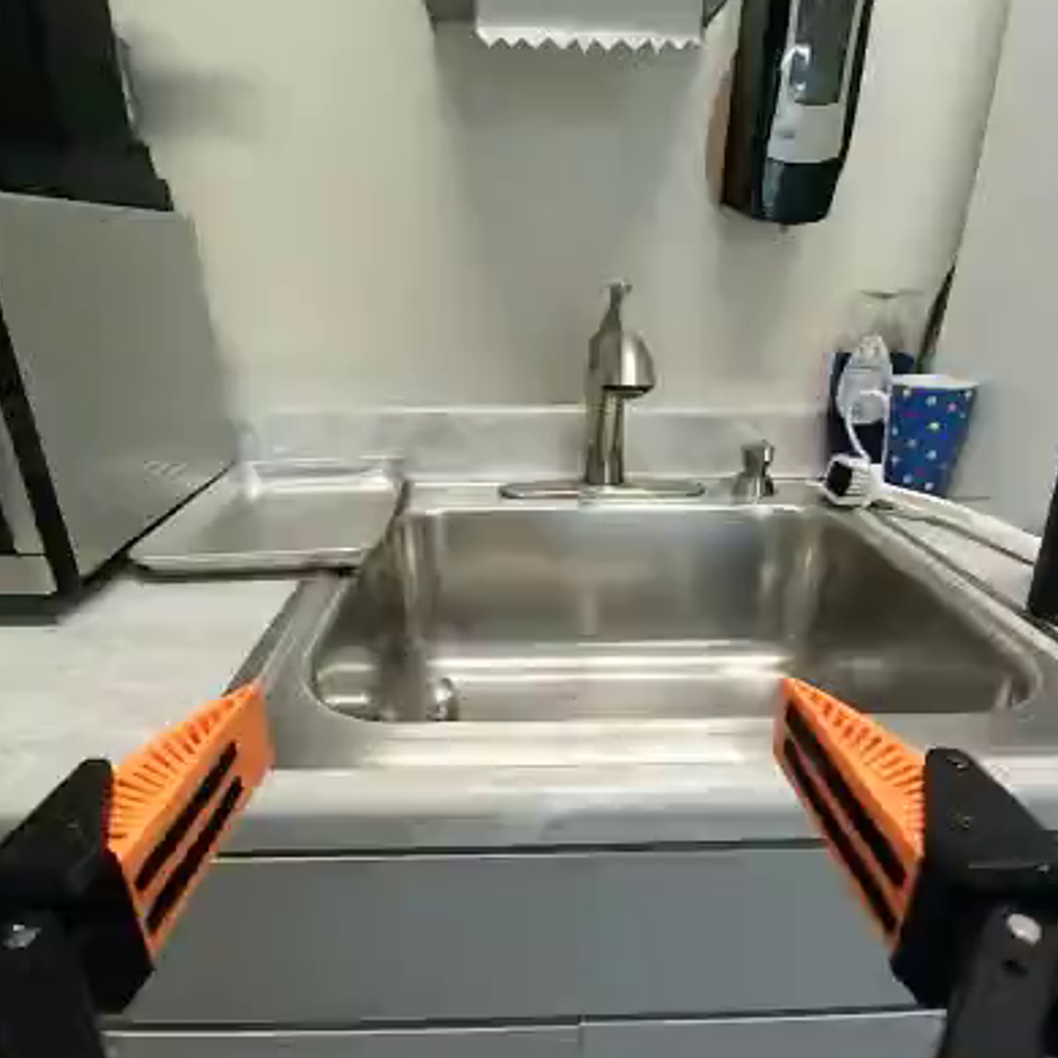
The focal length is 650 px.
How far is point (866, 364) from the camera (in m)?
0.802
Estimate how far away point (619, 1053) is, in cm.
45.1
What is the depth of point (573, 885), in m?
0.383
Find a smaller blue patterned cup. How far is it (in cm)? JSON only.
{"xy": [929, 402], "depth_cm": 72.1}
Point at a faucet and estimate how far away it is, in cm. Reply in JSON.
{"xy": [619, 364], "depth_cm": 58.6}
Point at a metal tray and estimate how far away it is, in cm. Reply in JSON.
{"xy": [269, 514], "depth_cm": 77.3}
